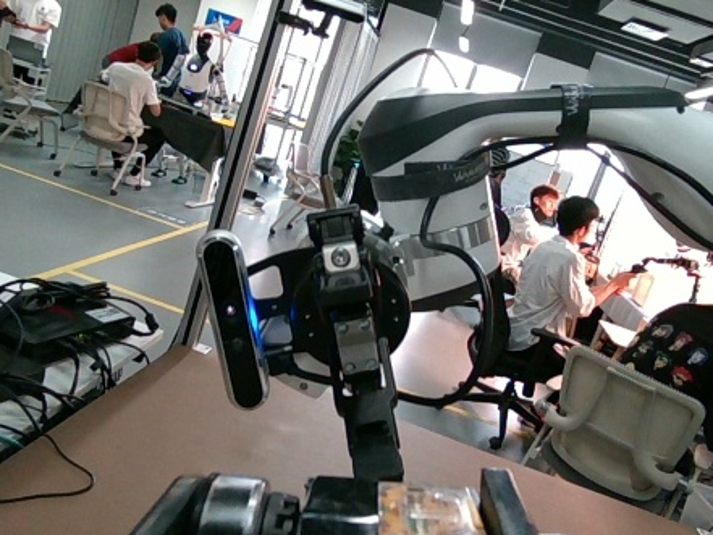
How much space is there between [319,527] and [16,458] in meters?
0.868

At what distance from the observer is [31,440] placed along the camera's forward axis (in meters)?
0.907

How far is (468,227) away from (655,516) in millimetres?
1116

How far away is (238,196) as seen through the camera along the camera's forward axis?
4.061 ft

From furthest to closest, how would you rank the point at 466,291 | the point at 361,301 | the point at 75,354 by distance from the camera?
the point at 75,354 → the point at 466,291 → the point at 361,301

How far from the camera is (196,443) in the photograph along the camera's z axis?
101.2 cm

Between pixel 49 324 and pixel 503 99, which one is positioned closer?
pixel 503 99

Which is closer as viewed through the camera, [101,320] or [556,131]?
[556,131]

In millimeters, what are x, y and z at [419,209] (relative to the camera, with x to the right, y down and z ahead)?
(45, -41, 440)

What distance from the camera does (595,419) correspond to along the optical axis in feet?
6.502

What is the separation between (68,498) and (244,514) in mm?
790

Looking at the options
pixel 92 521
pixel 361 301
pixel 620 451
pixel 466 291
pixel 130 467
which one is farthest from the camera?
pixel 620 451

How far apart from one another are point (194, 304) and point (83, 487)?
1.650 feet

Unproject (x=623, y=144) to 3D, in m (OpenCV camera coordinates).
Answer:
(0.184, -0.085, 0.422)

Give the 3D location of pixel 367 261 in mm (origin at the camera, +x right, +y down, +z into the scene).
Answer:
(7, -4, 355)

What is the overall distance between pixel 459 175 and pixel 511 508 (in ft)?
1.039

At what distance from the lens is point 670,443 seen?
1.862 meters

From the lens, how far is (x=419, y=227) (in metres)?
0.444

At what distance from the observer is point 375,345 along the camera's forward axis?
1.192 ft

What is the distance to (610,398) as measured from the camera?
6.439 ft

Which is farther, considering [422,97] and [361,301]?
[422,97]

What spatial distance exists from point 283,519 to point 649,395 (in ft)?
6.570

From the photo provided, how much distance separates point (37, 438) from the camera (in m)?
0.901
